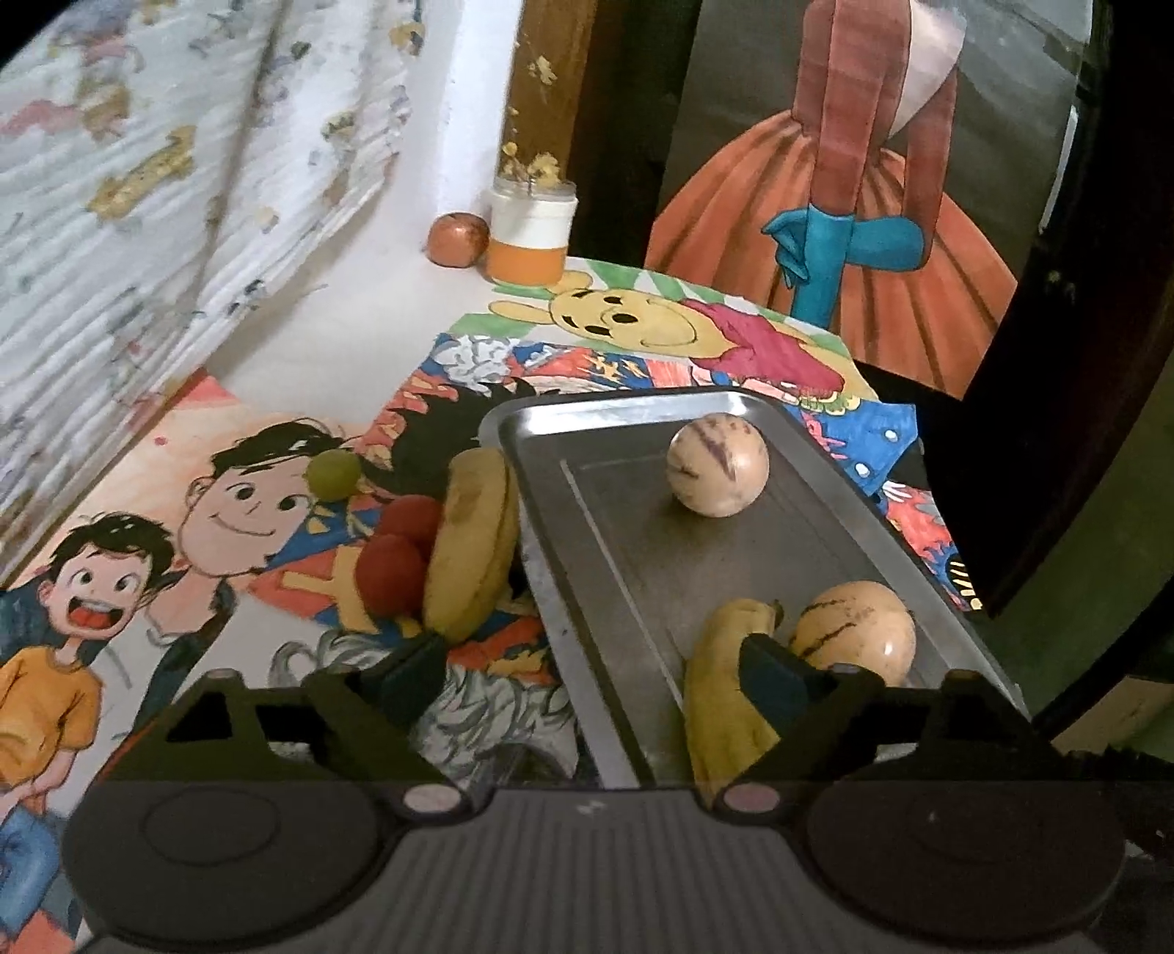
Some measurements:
Give me the width of the striped cream round melon, please. Answer in a sentence.
=> The striped cream round melon is roughly 2.0in across.
Any idea how far the shiny rectangular metal tray @ column 588, row 529 is from the striped cream round melon @ column 717, row 464? Answer in a sentence.
=> Going straight from the shiny rectangular metal tray to the striped cream round melon covers 2.7in.
Please report the distance between the lens and the striped cream round melon. Answer in a sentence.
=> Looking through the camera, the striped cream round melon is about 9.8in away.
